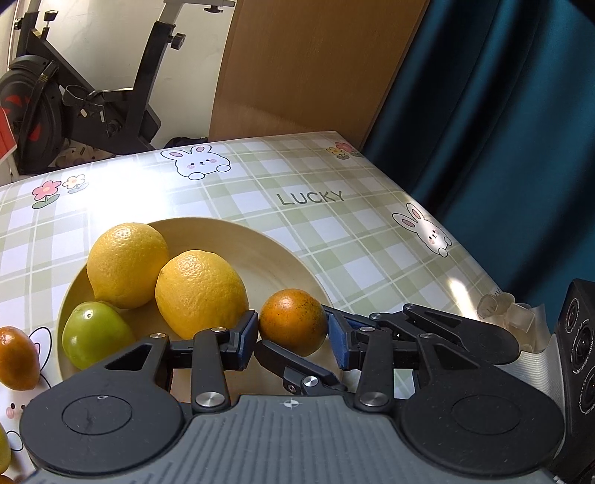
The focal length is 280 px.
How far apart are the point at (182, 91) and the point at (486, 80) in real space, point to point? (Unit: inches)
roughly 42.7 inches
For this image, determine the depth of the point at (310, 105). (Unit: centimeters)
Maybe 47.2 centimeters.
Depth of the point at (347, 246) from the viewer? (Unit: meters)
Depth: 0.287 meters.
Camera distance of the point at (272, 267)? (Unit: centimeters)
The point at (272, 267) sits about 22.1 centimeters away.
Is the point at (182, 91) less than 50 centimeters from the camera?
no
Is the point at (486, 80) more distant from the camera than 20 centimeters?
yes
